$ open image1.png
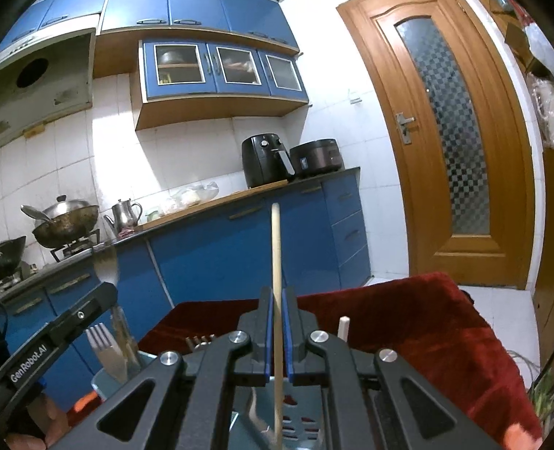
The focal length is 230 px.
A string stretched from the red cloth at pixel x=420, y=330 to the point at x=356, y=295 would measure 14.2cm.
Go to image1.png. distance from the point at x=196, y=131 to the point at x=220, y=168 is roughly 27.8cm
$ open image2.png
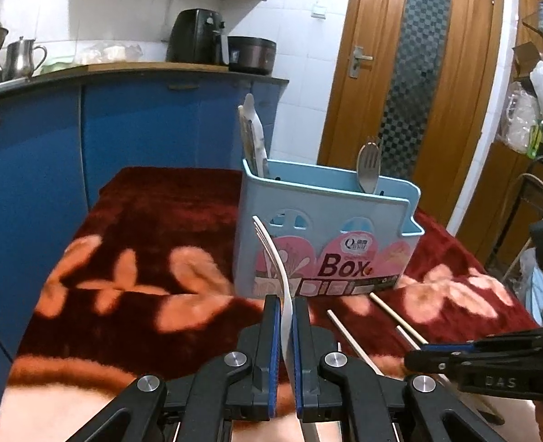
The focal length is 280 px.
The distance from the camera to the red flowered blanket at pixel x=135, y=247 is 29.0cm.
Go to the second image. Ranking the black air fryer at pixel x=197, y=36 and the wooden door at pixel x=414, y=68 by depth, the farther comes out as the wooden door.
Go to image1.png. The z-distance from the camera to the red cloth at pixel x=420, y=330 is 21.1cm.
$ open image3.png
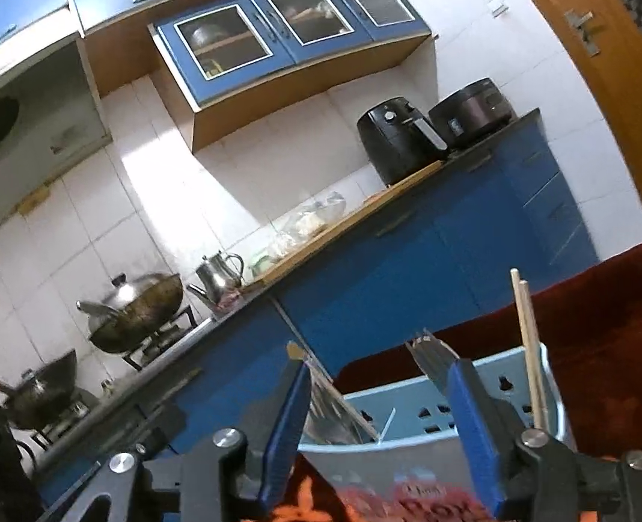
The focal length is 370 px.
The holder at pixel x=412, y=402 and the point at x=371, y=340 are 60.1cm apart.
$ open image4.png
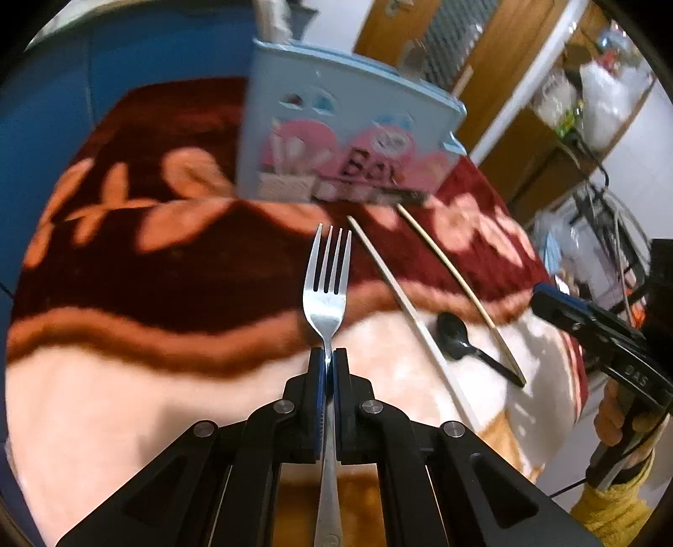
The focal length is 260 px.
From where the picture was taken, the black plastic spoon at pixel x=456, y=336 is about 15.8cm away.
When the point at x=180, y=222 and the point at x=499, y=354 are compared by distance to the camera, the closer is the point at x=180, y=222.
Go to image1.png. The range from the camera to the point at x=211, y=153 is 125.2cm.
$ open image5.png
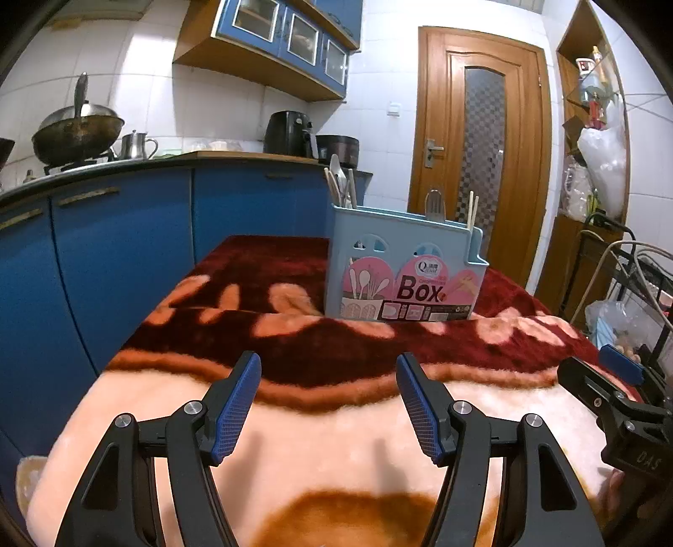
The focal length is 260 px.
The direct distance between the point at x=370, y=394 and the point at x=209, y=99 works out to 137.9cm.
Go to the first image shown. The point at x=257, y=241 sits 84.5cm from the camera.
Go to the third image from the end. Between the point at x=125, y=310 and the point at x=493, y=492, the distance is 87.0cm.
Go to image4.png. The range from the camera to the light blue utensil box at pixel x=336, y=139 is 15.0cm.
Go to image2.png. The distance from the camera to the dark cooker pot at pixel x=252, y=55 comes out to 124.8cm.
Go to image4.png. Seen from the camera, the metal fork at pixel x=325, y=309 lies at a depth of 13.8cm.
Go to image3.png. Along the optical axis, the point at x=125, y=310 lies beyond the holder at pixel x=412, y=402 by 51.7cm.
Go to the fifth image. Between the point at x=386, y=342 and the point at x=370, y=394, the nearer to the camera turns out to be the point at x=370, y=394.
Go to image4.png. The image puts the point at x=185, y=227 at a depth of 14.7cm.
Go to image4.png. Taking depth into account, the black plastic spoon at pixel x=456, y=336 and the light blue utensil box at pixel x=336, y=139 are 15.3cm apart.
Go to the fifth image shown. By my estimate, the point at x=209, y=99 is 90.9cm from the camera.
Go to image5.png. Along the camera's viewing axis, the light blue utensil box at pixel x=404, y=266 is 25.0cm out.
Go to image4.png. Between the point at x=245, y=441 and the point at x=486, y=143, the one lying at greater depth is the point at x=486, y=143.
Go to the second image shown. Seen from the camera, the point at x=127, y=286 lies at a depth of 25.1cm.
